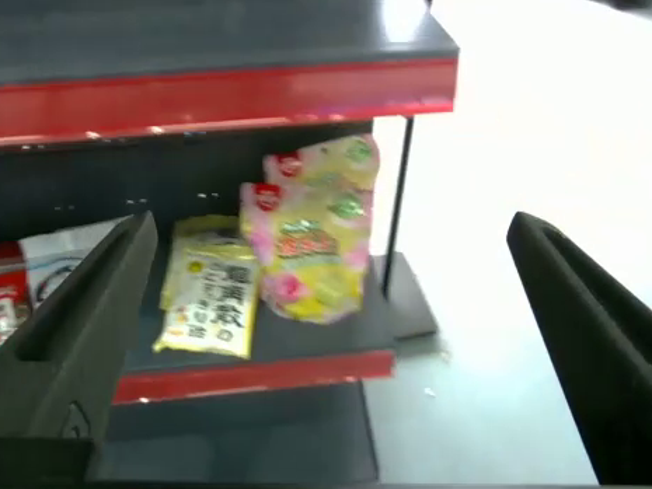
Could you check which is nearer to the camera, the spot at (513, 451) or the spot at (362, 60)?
spot at (362, 60)
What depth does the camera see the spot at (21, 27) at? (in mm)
387
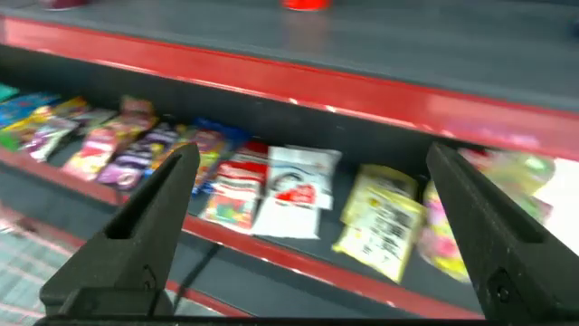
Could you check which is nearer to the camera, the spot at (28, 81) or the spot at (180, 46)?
spot at (180, 46)
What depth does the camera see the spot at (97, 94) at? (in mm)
1017
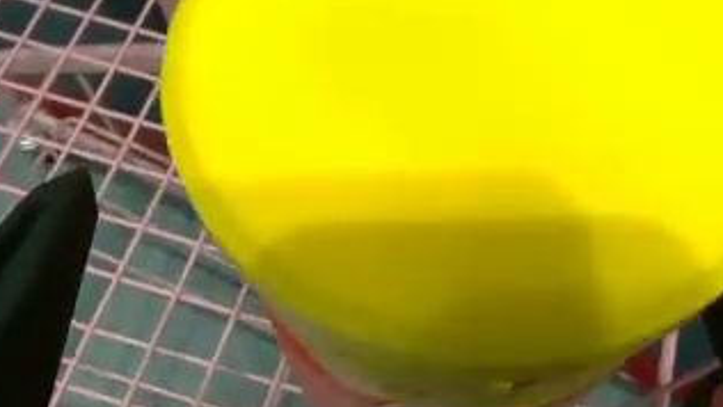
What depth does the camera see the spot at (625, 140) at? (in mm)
74
